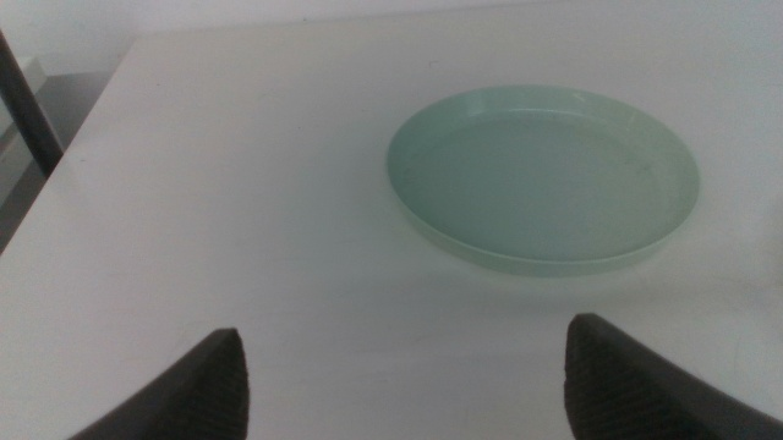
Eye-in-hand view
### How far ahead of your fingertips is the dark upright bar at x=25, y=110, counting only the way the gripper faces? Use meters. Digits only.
0.285

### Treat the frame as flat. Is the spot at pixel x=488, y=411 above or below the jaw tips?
below

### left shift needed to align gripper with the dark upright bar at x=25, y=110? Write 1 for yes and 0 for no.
1

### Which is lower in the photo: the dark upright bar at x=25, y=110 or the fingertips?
the fingertips

